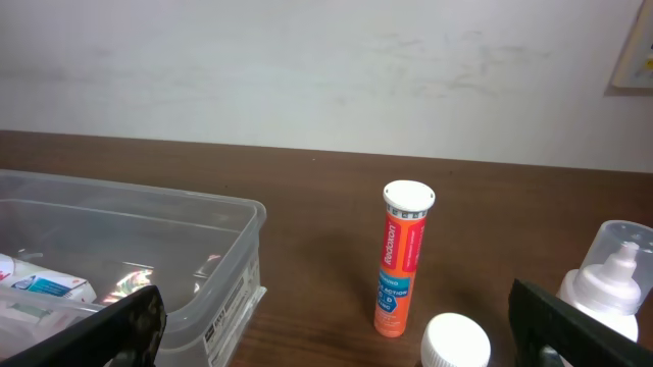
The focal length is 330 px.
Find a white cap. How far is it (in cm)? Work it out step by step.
Location: (454, 341)
Opposite edges: (422, 339), (488, 339)
Size in the image = 488 - 422 = 66 px
Real size: about 3.0 cm
Depth = focal length * real size / size in the image = 330 * 3.0 / 66 = 15.0 cm
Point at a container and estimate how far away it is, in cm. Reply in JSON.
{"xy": [409, 197], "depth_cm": 21.9}
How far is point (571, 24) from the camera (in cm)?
46.7
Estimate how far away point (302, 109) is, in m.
0.593
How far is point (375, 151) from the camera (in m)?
0.607
